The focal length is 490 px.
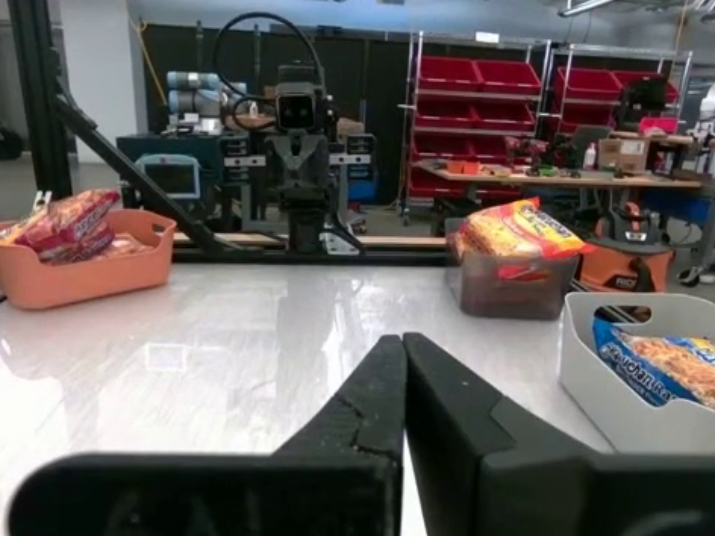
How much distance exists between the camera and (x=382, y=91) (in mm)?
4194

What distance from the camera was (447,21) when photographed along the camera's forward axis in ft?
14.203

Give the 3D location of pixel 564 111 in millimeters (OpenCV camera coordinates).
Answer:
(1800, -1366, 4281)

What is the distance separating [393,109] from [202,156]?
6.692 ft

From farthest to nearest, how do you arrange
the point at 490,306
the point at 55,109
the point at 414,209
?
1. the point at 414,209
2. the point at 55,109
3. the point at 490,306

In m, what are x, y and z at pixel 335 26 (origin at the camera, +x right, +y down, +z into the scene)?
(-0.187, -2.023, 4.093)

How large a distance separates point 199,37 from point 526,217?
12.704 ft

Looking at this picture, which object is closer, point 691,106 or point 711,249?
point 711,249

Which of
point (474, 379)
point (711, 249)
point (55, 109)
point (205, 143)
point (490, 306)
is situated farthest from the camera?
point (711, 249)

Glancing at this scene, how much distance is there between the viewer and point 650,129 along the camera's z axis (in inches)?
140.65

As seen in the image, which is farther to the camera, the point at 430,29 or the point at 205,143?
the point at 430,29

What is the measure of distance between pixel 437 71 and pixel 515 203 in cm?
380.2

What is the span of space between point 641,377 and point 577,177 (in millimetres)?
3026

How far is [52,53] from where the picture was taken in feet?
2.120

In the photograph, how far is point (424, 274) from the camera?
2.402ft

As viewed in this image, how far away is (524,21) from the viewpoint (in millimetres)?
4435

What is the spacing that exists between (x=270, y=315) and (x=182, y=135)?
2.547 m

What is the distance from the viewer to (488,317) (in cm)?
59.2

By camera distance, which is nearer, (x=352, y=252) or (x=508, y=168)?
(x=352, y=252)

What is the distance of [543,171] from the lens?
317.7 cm

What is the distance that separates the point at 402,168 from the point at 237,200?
1.888 m

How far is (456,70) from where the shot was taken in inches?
161.71

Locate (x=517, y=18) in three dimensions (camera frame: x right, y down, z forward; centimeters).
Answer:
(143.9, -224.8, 441.9)
